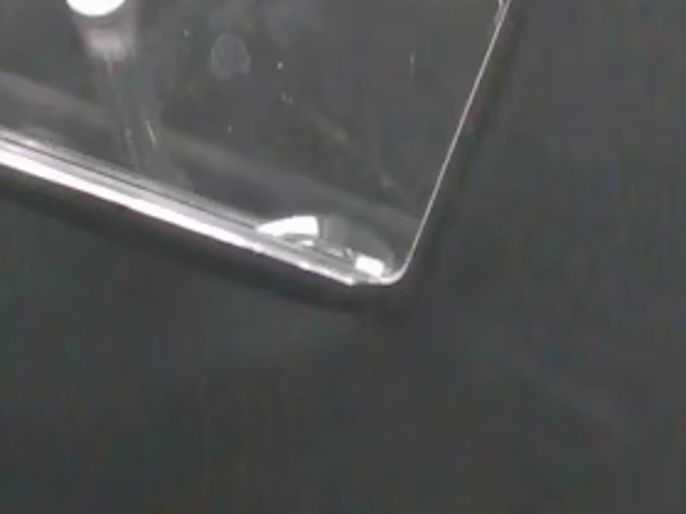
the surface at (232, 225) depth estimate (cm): 36.6
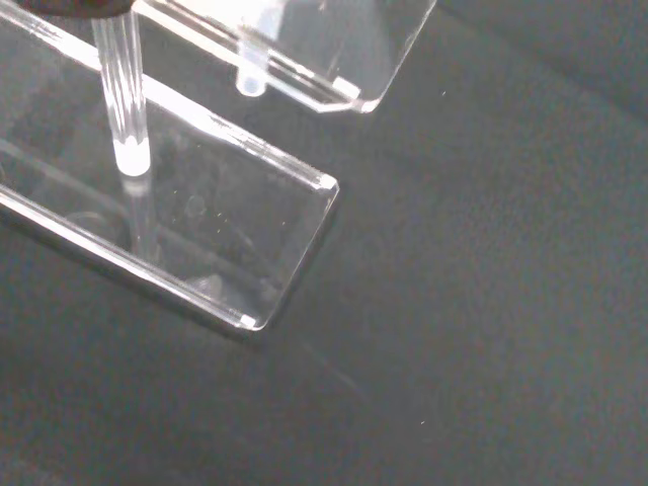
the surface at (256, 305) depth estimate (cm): 31.1
